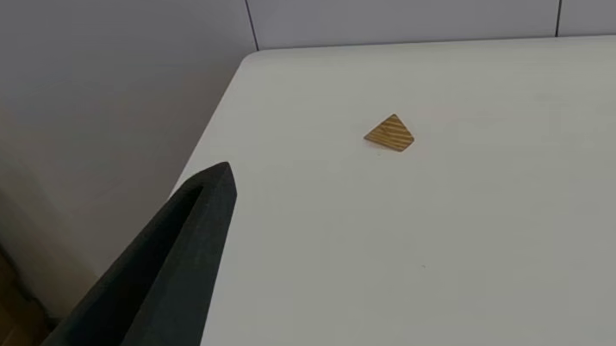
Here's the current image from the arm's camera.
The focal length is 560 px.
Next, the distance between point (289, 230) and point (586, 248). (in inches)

9.7 in

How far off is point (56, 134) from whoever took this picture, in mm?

955 mm

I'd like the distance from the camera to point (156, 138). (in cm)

91.8 cm

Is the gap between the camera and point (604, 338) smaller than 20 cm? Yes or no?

no

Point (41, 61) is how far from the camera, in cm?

86.8 cm

